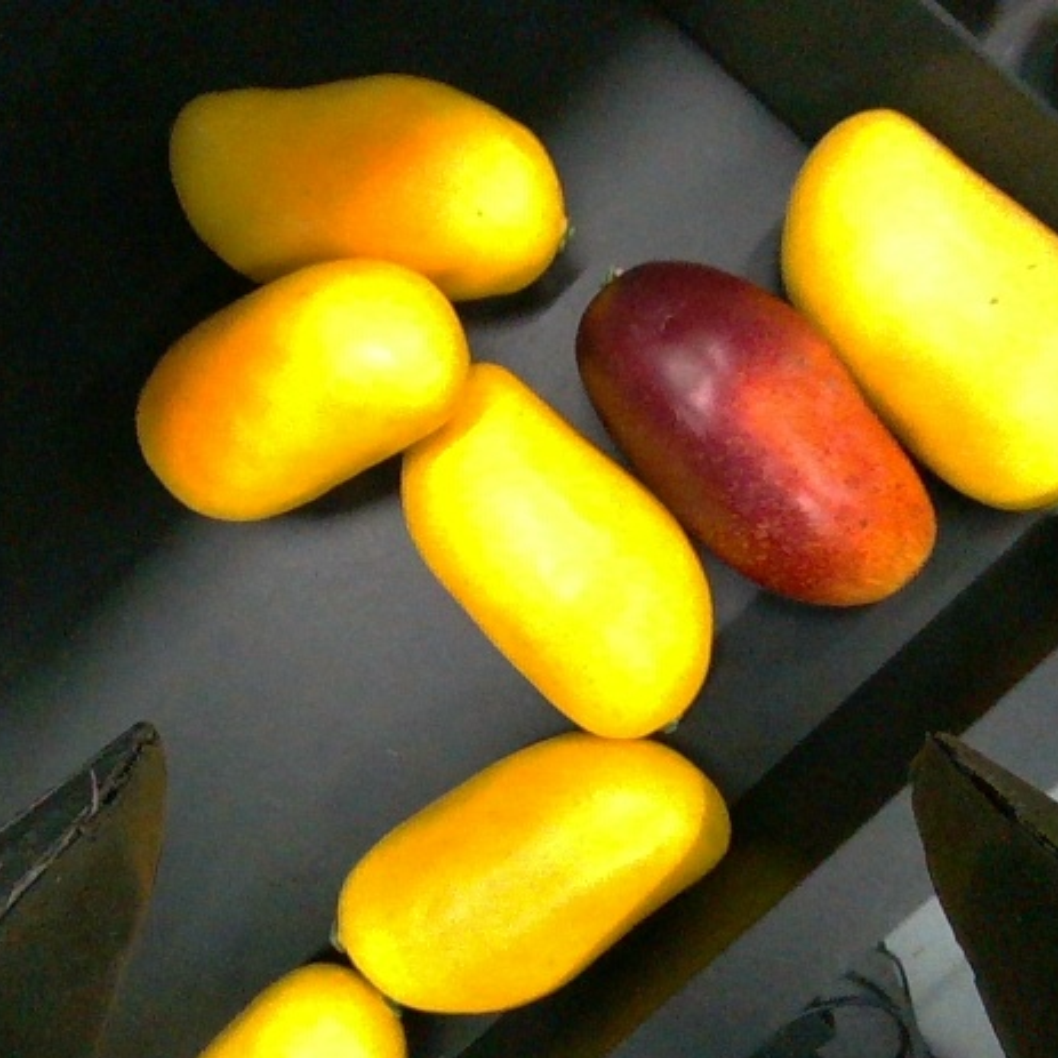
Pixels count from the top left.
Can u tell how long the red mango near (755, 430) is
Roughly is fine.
Roughly 11 centimeters
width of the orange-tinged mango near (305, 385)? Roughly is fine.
Roughly 6 centimeters
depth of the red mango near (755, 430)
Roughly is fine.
Roughly 23 centimeters
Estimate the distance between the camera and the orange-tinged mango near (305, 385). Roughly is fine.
Roughly 23 centimeters
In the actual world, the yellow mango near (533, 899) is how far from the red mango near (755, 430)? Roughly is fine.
Roughly 14 centimeters
